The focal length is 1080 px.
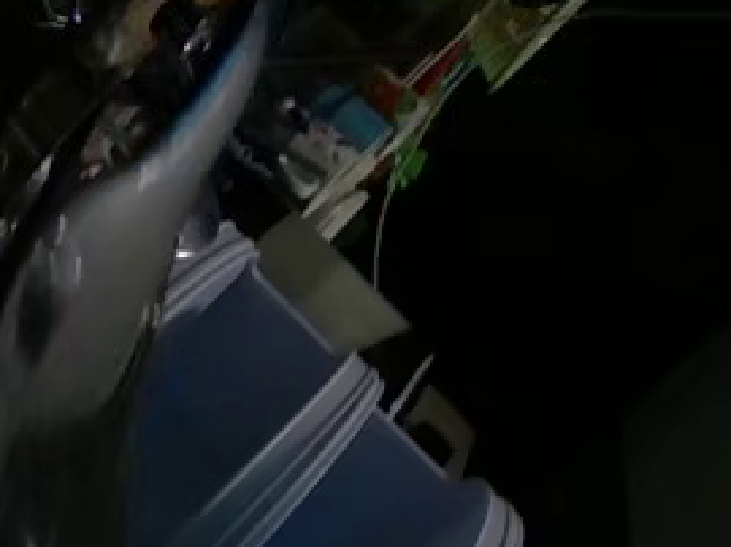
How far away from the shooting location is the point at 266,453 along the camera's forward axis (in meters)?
0.522

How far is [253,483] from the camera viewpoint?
51.4 centimetres

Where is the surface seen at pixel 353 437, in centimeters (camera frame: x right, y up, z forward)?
(-0.9, -8.4, 58.0)

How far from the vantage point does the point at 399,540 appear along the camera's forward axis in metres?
0.558

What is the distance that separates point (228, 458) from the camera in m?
0.529

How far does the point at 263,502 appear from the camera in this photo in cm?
51.2

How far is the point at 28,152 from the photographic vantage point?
13.69 inches

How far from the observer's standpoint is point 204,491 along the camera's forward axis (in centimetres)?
51.3

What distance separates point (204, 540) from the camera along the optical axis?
50.1 cm

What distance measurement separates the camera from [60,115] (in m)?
0.344

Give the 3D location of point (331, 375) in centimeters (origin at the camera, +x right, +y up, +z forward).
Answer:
(-2.0, -5.2, 57.8)
